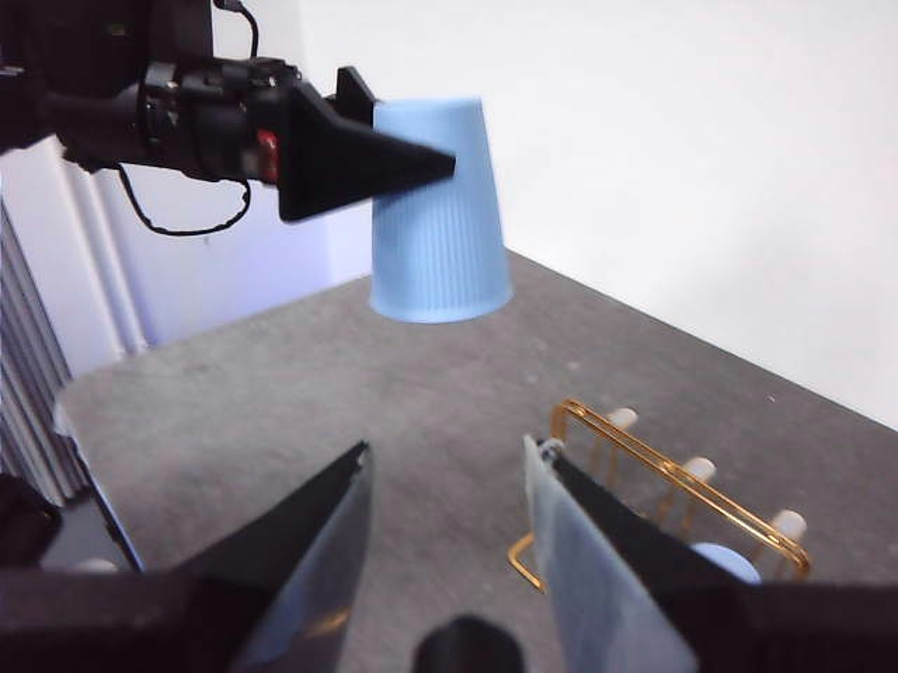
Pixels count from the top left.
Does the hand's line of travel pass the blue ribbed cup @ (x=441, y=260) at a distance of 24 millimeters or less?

yep

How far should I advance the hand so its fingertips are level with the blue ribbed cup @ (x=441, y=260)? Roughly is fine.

202 millimeters

